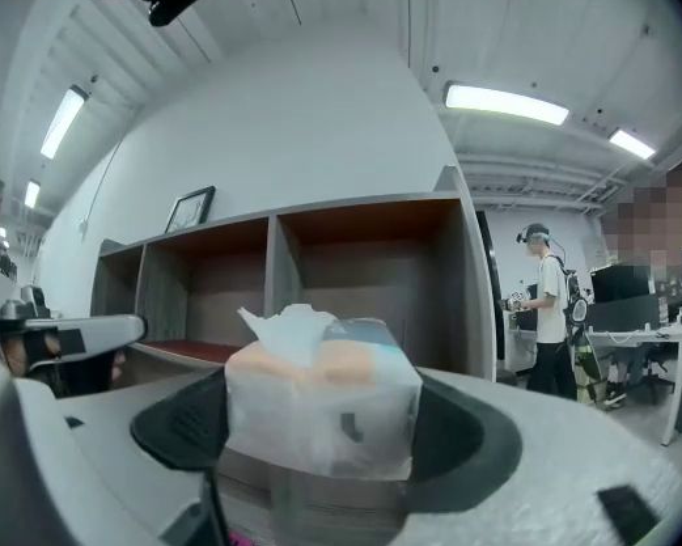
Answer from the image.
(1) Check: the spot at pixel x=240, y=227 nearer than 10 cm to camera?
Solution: no
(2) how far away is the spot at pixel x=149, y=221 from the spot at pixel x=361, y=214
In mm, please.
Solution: 833 mm
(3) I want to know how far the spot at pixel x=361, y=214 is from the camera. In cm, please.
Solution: 29.9 cm
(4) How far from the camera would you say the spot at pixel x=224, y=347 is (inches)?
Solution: 14.1 in
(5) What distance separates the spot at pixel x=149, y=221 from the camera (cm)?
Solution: 55.9 cm
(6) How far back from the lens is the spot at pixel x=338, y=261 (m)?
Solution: 0.406 m
